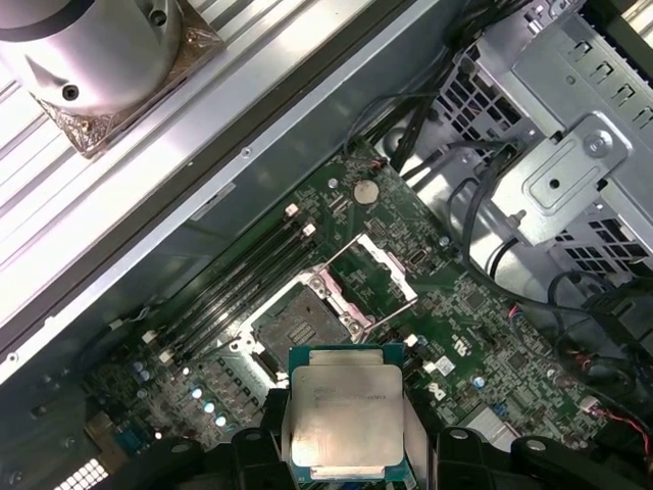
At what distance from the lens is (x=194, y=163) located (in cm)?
17.9

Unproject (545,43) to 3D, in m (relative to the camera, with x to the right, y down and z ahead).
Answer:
(0.137, -0.128, 0.248)

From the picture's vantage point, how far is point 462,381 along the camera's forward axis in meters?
0.321

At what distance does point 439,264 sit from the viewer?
0.325 m

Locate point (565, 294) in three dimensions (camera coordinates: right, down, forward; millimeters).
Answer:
(203, 38, 337)

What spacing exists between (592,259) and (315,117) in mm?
244

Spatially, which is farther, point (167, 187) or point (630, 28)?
point (630, 28)

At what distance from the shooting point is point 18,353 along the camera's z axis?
17.8 centimetres

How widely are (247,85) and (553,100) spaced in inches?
9.54

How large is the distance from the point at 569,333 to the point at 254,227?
0.273 meters

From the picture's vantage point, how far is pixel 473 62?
0.833 feet

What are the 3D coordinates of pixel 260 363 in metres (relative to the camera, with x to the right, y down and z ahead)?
(-0.050, 0.090, 0.320)

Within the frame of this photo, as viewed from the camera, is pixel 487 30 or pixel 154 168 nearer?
pixel 487 30

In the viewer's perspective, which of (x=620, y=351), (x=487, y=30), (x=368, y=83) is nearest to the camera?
(x=368, y=83)

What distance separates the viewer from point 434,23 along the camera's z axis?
239 millimetres

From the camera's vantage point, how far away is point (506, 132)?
28.0 cm

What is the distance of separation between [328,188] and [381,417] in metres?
0.210

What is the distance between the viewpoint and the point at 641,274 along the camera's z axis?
10.57 inches

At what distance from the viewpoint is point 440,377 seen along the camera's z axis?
1.055ft

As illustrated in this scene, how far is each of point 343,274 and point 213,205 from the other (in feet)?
0.434

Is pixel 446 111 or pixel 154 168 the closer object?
pixel 446 111

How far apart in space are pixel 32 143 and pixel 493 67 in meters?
0.386

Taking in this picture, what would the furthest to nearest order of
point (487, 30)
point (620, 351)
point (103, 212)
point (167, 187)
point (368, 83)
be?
point (103, 212)
point (620, 351)
point (487, 30)
point (368, 83)
point (167, 187)
